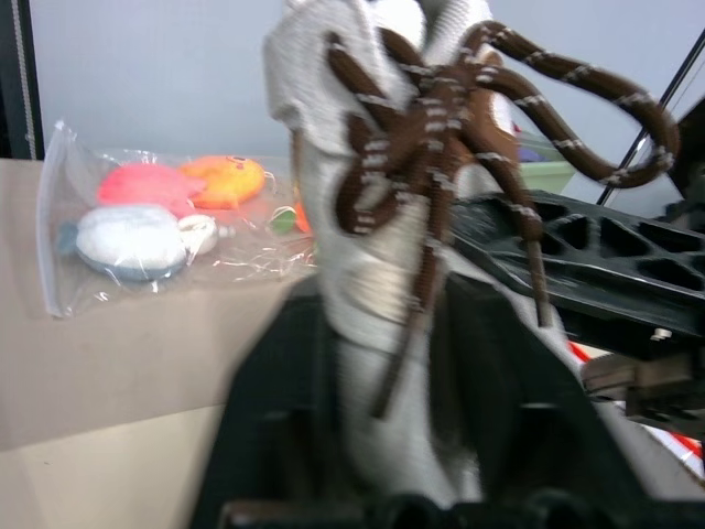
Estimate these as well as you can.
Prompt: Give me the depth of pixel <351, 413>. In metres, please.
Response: 0.072 metres

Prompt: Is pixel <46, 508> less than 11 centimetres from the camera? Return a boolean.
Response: false

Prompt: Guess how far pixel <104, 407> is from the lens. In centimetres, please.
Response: 25.9 centimetres

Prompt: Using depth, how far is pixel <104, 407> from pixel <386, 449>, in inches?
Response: 9.8 inches

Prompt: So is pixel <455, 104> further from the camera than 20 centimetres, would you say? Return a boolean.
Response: false

